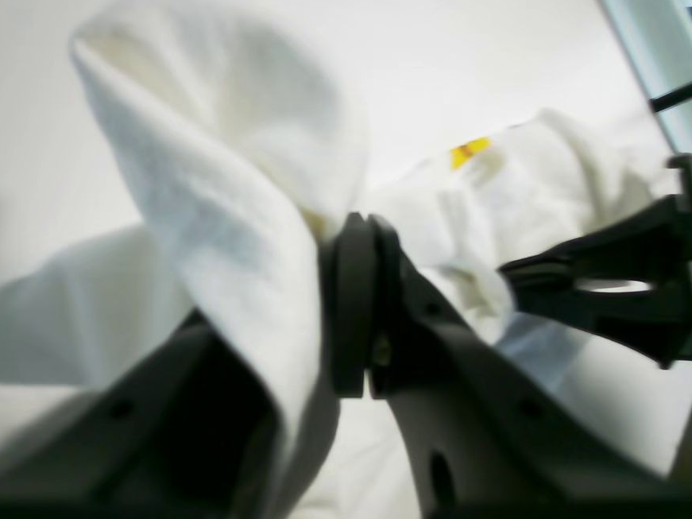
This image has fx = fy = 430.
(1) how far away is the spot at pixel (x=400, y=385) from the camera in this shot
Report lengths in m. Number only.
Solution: 0.095
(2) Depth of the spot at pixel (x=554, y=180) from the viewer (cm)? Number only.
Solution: 27.6
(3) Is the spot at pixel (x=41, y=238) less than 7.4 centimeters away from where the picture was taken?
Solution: No.
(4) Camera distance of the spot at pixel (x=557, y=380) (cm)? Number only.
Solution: 26.7
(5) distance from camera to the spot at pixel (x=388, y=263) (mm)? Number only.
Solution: 98
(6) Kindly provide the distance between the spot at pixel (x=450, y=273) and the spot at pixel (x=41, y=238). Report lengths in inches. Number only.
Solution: 7.1
